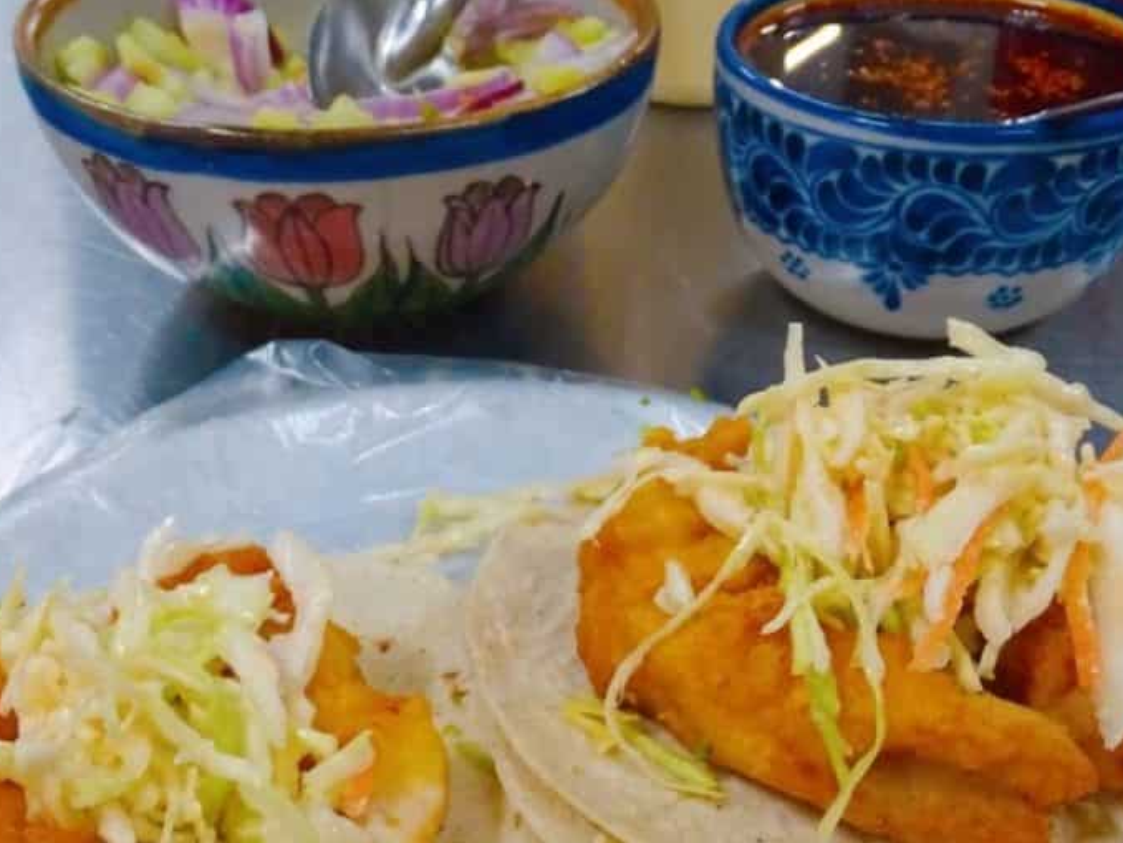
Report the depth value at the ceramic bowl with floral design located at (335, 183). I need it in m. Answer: roughly 0.496 metres
